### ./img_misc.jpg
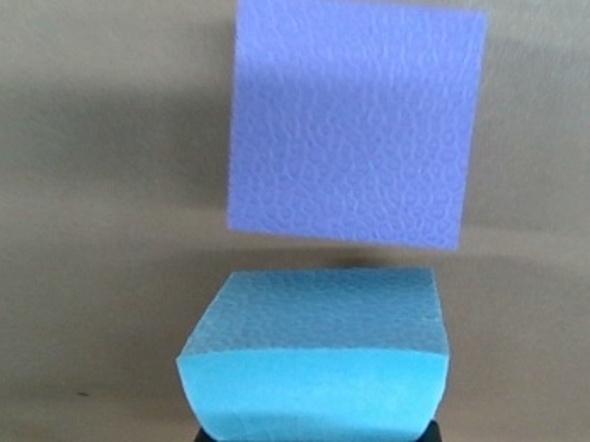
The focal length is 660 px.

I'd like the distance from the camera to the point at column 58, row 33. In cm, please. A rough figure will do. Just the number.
22
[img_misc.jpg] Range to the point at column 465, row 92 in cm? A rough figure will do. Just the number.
15
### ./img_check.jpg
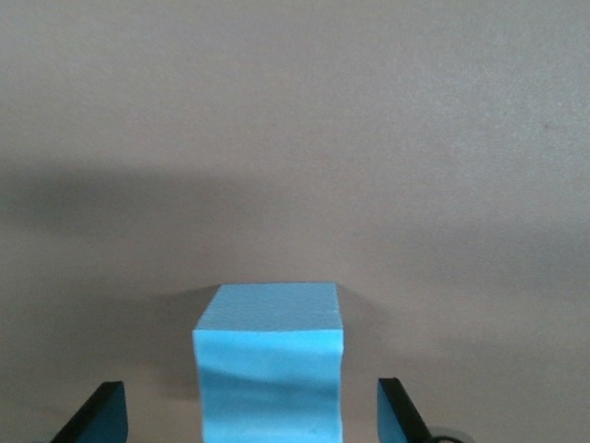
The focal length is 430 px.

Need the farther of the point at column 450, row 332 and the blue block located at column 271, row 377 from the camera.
point at column 450, row 332
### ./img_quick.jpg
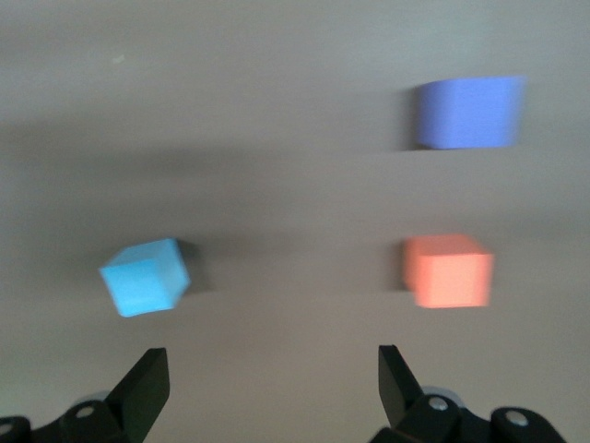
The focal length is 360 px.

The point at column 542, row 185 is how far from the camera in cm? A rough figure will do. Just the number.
39
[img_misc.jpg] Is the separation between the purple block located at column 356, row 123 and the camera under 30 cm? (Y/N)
Y
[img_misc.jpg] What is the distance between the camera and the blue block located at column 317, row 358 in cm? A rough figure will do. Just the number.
15
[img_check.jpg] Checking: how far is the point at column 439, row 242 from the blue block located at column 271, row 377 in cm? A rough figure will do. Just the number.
11
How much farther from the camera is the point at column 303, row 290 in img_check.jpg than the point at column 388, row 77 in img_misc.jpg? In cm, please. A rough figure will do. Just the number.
5
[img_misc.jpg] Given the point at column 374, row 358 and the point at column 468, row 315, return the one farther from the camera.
point at column 468, row 315
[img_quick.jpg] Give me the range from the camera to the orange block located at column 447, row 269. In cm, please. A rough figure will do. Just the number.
37
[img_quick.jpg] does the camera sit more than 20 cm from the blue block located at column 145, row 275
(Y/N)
Y
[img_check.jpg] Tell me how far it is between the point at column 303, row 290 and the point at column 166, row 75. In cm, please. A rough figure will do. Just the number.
12
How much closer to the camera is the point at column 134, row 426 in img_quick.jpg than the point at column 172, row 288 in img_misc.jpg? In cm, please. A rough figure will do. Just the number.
12
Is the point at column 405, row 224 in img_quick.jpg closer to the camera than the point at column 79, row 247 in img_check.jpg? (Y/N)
N
